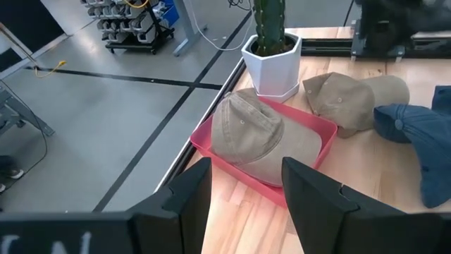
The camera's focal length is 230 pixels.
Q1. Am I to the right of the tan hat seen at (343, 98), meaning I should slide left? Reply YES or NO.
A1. NO

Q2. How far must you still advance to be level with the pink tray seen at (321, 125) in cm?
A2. 33.8 cm

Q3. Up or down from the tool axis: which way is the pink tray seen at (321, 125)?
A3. down

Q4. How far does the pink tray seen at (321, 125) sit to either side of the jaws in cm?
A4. 17.8 cm to the right

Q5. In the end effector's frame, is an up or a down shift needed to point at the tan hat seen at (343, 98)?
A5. down

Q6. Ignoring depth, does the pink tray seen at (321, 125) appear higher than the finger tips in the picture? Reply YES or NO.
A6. YES

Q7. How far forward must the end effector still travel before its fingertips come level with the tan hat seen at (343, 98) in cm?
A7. 37.1 cm

